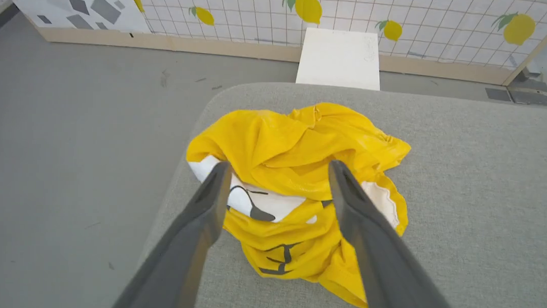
The white block @ x=338, y=59 is less than 0.5 meters from camera, true? Yes or no?
no
What is the depth value of the spot at pixel x=337, y=171?
0.102 meters
Given the spot at pixel x=358, y=63 and the spot at pixel x=129, y=74, return the one closer to the camera.
the spot at pixel x=358, y=63
Which is the closer of the two, the spot at pixel x=59, y=101 or the lemon screen @ x=403, y=13?
the lemon screen @ x=403, y=13
